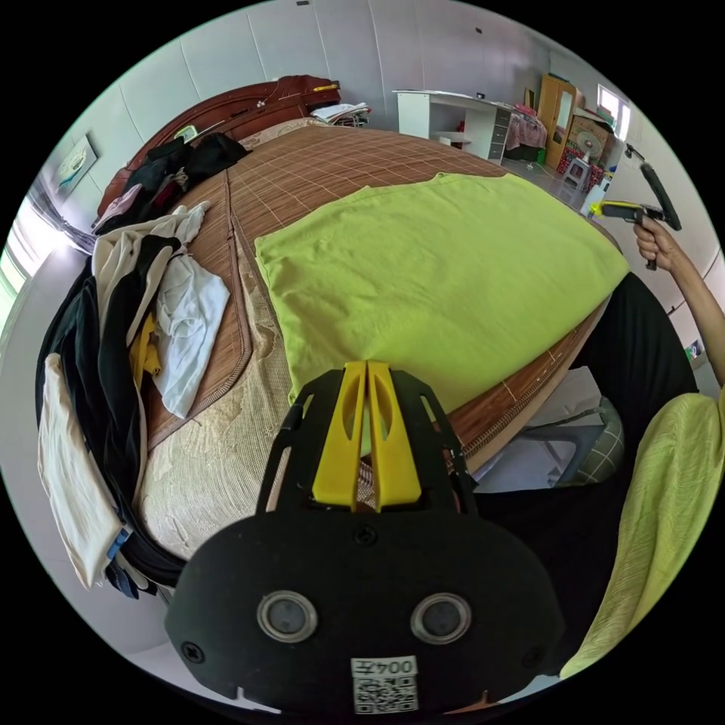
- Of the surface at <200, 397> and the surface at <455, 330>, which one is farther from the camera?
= surface at <200, 397>
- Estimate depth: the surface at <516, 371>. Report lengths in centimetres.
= 17.1
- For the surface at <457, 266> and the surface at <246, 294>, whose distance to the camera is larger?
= surface at <246, 294>
